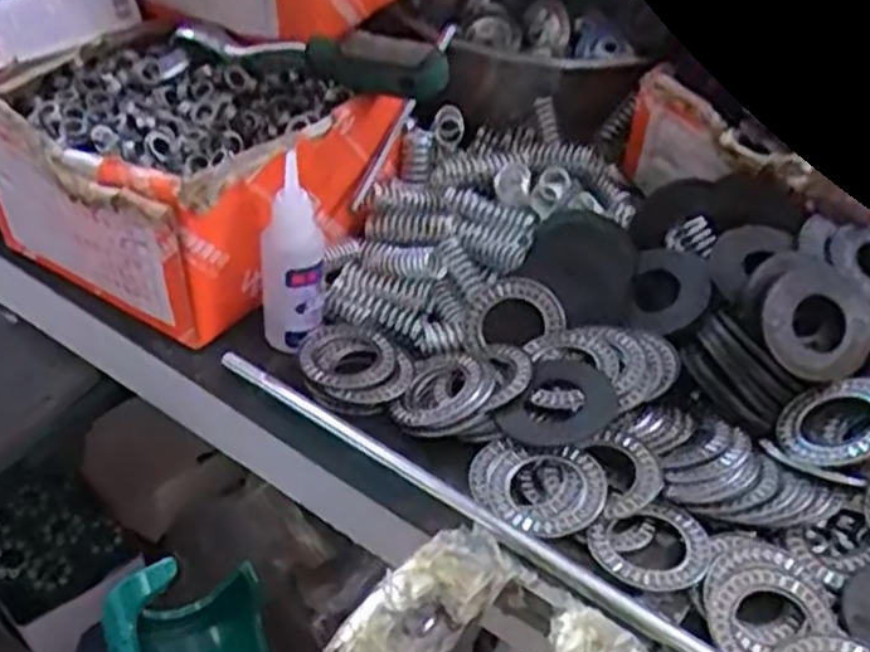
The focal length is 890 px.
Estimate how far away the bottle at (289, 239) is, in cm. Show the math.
Endpoints: (292, 149), (292, 354)
Actual span ~ 8.2 cm
Apparent span = 354 - 149 = 205 px
Distance = focal length * actual span / apparent span = 890 * 8.2 / 205 = 35.6 cm
